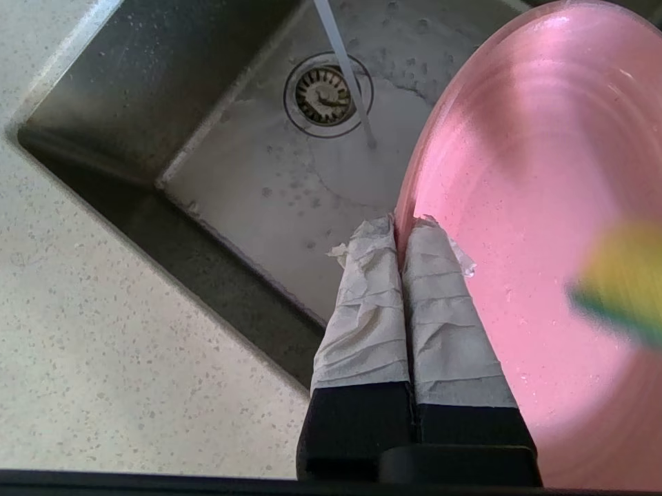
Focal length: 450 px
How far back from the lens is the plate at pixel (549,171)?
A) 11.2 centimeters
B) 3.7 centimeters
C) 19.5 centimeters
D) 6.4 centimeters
C
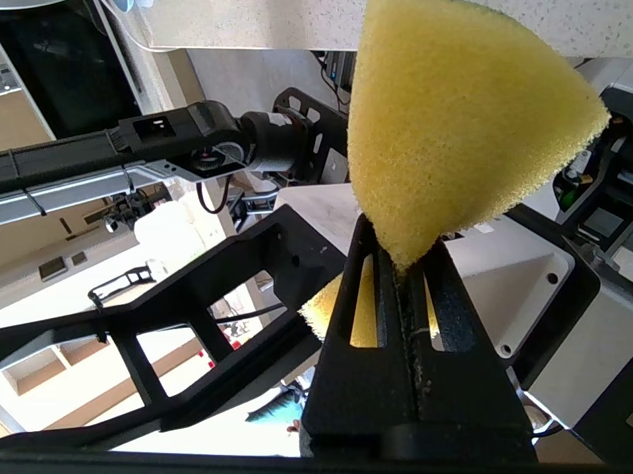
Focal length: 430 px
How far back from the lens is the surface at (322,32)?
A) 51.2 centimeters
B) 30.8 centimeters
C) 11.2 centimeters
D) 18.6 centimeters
A
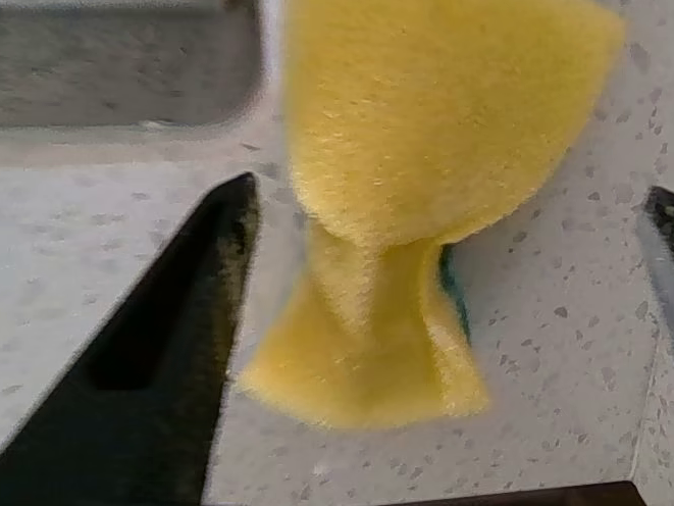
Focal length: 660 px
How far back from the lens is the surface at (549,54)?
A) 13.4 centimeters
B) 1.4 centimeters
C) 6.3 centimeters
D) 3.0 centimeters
A
